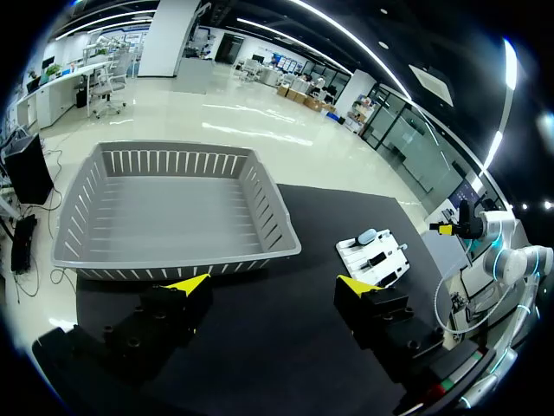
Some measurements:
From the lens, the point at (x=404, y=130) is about 414.6 cm away.
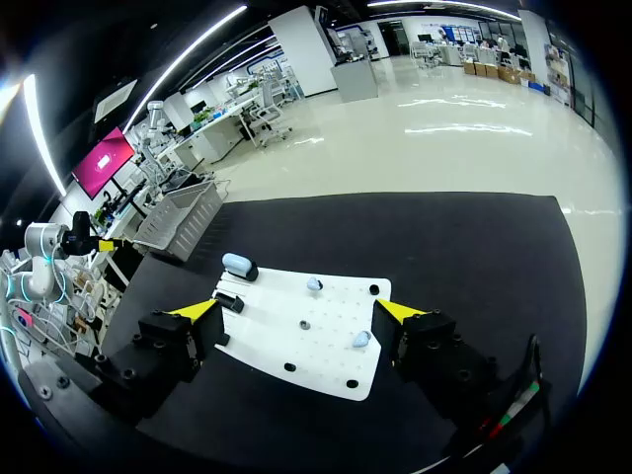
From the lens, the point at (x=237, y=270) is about 31.2 cm away.
